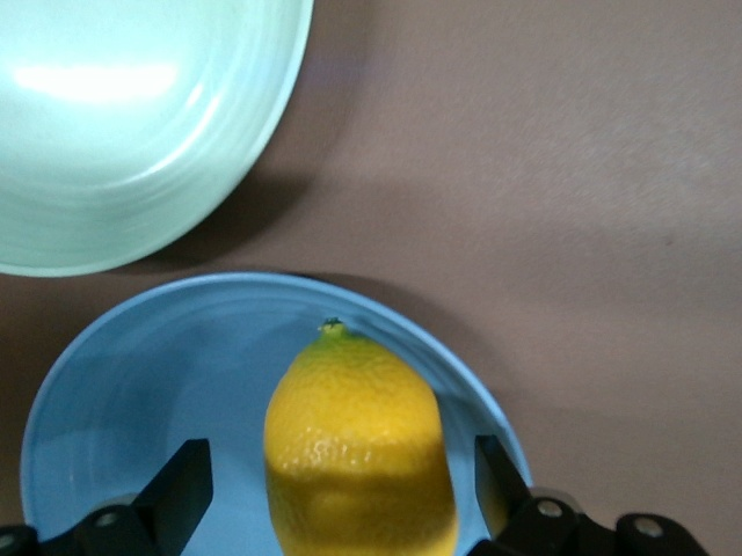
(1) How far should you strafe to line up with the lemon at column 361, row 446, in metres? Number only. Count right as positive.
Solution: 0.007
